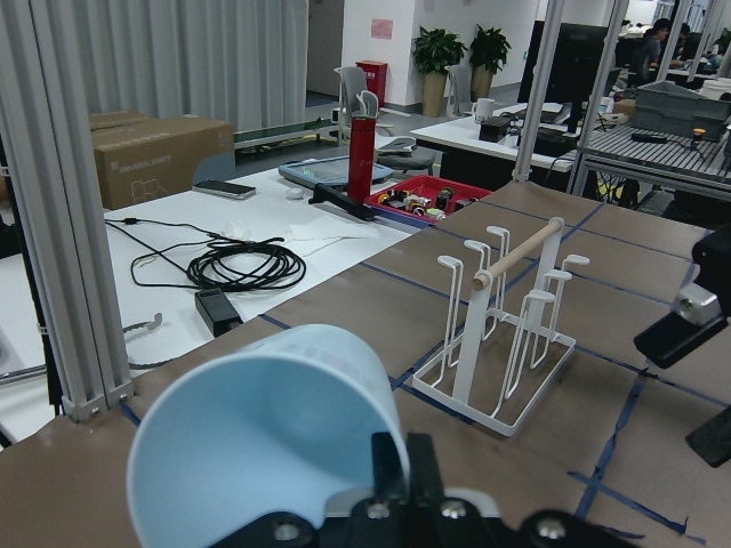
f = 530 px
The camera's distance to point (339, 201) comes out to 137 centimetres.
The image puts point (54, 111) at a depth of 43 centimetres.
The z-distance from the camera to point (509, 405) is 63 centimetres.
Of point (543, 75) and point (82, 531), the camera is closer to point (82, 531).
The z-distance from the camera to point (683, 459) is 58 centimetres.
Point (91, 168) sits 47 centimetres from the camera.
